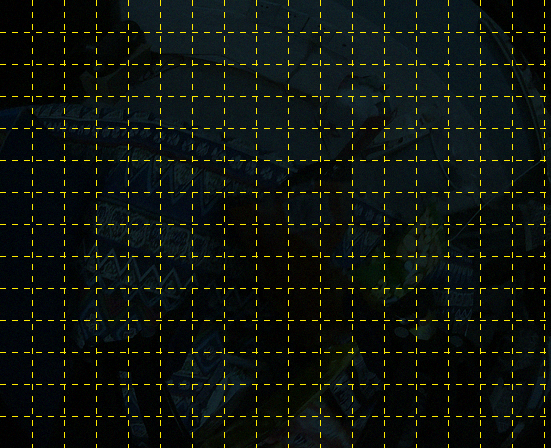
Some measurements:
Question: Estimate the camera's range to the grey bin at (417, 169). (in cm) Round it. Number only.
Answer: 58

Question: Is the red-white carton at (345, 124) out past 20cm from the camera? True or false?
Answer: True.

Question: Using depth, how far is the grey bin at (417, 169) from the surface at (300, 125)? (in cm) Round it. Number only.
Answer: 44

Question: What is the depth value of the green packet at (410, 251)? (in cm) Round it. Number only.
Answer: 16

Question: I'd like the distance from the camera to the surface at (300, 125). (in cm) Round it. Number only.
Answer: 66

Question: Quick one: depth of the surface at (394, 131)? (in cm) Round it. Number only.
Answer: 57

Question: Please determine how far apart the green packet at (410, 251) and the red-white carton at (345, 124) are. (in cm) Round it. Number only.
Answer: 46

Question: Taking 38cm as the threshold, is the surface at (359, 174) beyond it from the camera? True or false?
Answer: True.

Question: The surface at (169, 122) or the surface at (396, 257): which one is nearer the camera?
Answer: surface at (169, 122)

